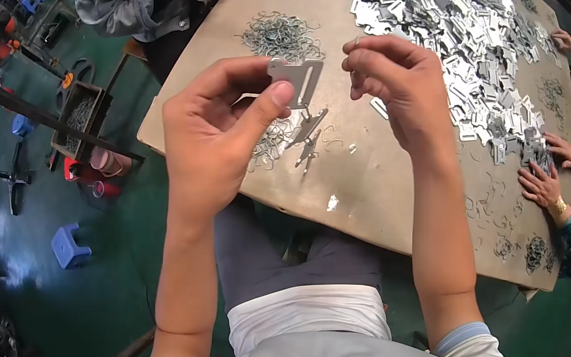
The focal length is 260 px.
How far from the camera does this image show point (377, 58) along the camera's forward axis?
0.19 meters

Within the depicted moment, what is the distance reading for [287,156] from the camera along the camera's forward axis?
483 millimetres

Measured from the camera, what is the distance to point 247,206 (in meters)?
0.72

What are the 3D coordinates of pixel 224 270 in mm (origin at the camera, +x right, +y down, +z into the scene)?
(-137, 207, 551)

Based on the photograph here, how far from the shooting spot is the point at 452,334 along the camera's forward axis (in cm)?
22.3

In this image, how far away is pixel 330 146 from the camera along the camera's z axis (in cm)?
48.5

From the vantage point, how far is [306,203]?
0.47 m

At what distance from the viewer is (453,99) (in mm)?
472

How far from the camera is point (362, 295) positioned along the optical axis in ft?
1.55

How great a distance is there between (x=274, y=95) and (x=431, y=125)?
0.441 feet

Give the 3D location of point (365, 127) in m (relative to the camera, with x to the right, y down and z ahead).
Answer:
(0.156, -0.097, 0.487)

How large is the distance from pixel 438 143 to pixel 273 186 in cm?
32.4

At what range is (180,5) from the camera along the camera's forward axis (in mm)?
529

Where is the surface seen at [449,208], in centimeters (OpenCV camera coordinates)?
(17.1, 3.5, 23.4)

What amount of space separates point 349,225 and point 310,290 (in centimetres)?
14.8

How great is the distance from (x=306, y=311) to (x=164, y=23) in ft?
2.42
